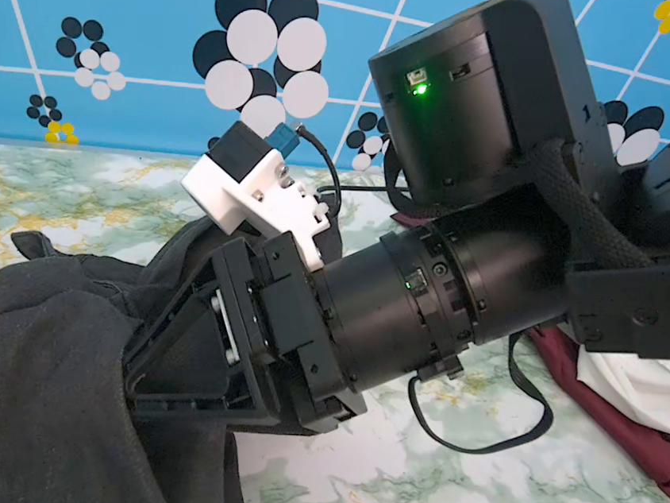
Q1. How far away does the spot at pixel (372, 319) sit from the point where this was shot? A rough figure will do. Reply in plain English.
A1. The depth of the spot at pixel (372, 319) is 0.22 m.

Q2. How far away does the spot at pixel (585, 210) sit from the point where this was shot? A rough figure will do. Reply in plain English.
A2. The depth of the spot at pixel (585, 210) is 0.20 m.

Q3. How far away does the spot at pixel (105, 408) sit from the point where this was shot? A rough figure will do. Reply in plain English.
A3. The depth of the spot at pixel (105, 408) is 0.21 m.

Q4. How far away does the spot at pixel (486, 130) sit from the point where this was shot? A rough figure will do. Reply in plain English.
A4. The depth of the spot at pixel (486, 130) is 0.21 m.

Q5. How far away does the spot at pixel (474, 326) sit from the point where this was shot? A rough figure will do. Reply in plain English.
A5. The depth of the spot at pixel (474, 326) is 0.23 m.

Q6. How far away does the spot at pixel (247, 301) sit from the point where this was shot? A rough figure will do. Reply in plain English.
A6. The depth of the spot at pixel (247, 301) is 0.21 m.

Q7. does the spot at pixel (171, 218) sit further than 0.74 m away from the lens
A7. Nope

